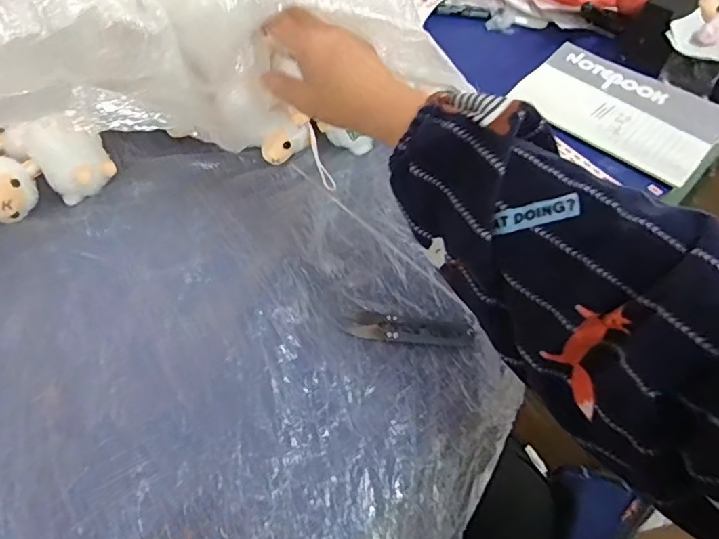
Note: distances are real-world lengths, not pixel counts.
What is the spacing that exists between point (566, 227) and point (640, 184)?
1.026 ft

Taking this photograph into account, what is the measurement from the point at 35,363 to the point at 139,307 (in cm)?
8.6

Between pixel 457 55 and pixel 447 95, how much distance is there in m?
0.411

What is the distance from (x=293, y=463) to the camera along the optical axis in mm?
364

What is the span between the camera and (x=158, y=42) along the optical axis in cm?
31.8

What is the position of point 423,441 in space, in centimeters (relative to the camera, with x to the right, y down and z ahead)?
(4.1, 11.7, 38.6)

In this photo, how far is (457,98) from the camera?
33.0cm

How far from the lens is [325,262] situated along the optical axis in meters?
0.458

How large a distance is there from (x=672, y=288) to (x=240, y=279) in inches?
11.66

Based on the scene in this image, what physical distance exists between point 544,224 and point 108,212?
1.203 feet

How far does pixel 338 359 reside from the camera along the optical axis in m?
0.414

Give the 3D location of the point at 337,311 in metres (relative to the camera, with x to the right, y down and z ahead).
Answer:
(-0.020, 0.033, 0.436)

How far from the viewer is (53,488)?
331mm

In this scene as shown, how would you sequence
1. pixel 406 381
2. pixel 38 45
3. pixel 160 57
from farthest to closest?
1. pixel 406 381
2. pixel 160 57
3. pixel 38 45

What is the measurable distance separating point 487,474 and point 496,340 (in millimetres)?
90

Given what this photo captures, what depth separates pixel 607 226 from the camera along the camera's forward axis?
12.22 inches

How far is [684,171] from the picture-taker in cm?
56.3

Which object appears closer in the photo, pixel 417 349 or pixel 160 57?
pixel 160 57

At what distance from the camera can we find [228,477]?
1.157ft

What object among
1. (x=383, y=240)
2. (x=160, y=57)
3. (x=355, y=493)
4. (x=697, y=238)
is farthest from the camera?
(x=383, y=240)

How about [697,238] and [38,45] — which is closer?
[38,45]

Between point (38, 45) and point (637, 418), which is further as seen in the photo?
point (637, 418)

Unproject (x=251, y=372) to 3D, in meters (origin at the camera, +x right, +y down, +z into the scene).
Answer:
(-0.083, 0.076, 0.390)
